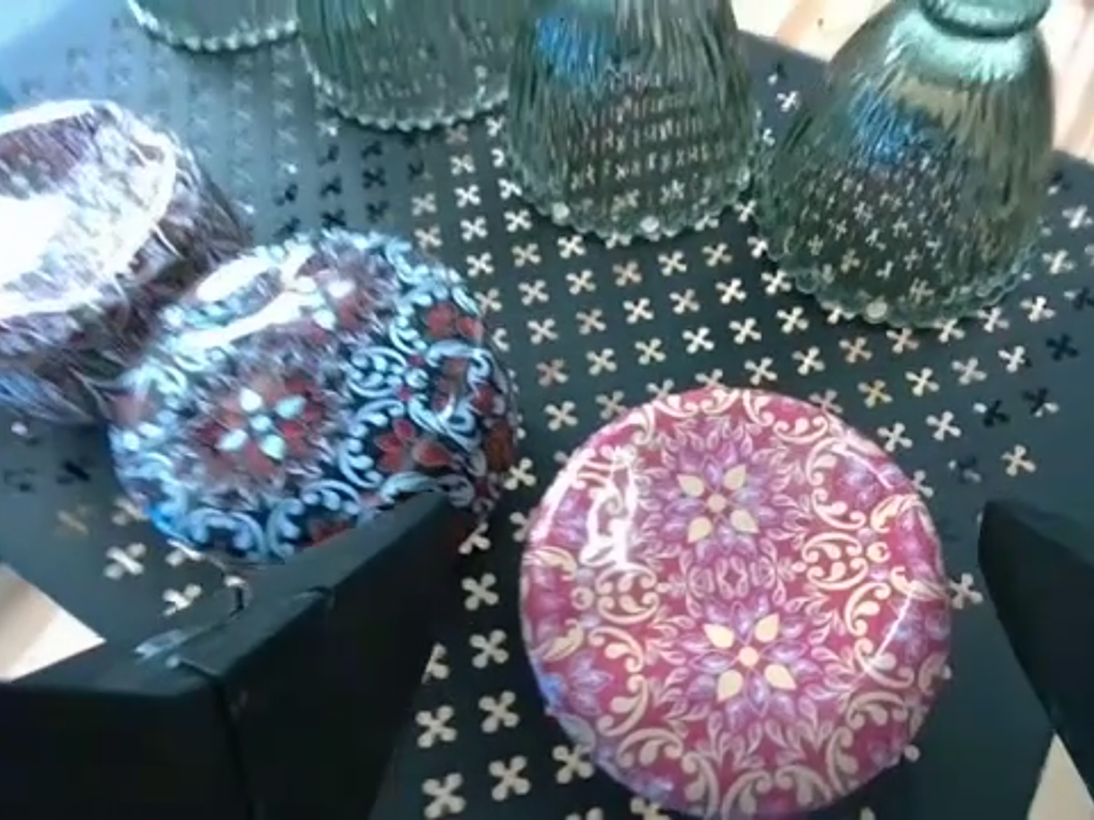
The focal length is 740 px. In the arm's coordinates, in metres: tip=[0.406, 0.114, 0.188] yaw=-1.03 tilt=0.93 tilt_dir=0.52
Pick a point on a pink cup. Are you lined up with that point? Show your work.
Pink cup: pixel (730, 595)
Spot straight below the gripper: (723, 547)
Error right in the picture ≈ 0.000 m
Error up in the picture ≈ -0.010 m
Picture right, in the arm's axes = (cos(yaw), sin(yaw)) = (cos(-1.03), sin(-1.03)) = (0.515, -0.857)
Picture up, in the arm's axes = (-sin(yaw), cos(yaw)) = (0.857, 0.515)
Move = error right × picture right + error up × picture up = 0.000 × (0.515, -0.857) + (-0.010) × (0.857, 0.515) = (-0.009, -0.005) m
Goal = tip + move = (0.406, 0.114) + (-0.009, -0.005) = (0.397, 0.109) m
Length of the move = √((-0.009)² + (-0.005)²) = 0.010 m
Lined up (within 0.02 m)? 0.010 < 0.02, so yes
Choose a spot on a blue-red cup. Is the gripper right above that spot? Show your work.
Blue-red cup: pixel (297, 411)
Spot straight below the gripper: (723, 547)
Error right in the picture ≈ -0.063 m
Error up in the picture ≈ 0.017 m
Picture right, in the arm's axes = (cos(yaw), sin(yaw)) = (cos(-1.03), sin(-1.03)) = (0.515, -0.857)
Picture up, in the arm's axes = (-sin(yaw), cos(yaw)) = (0.857, 0.515)
Move = error right × picture right + error up × picture up = -0.063 × (0.515, -0.857) + 0.017 × (0.857, 0.515) = (-0.018, 0.063) m
Goal = tip + move = (0.406, 0.114) + (-0.018, 0.063) = (0.388, 0.177) m
Length of the move = √((-0.018)² + 0.063²) = 0.066 m
Lined up (within 0.02 m)? 0.066 ≥ 0.02, so no
